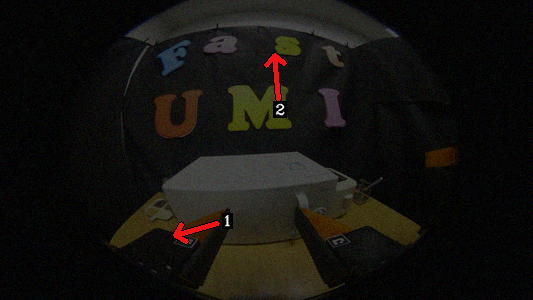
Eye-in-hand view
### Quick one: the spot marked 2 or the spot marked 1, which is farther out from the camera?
Farther: the spot marked 2

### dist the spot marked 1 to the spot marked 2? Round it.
About 38 inches, straight-line.

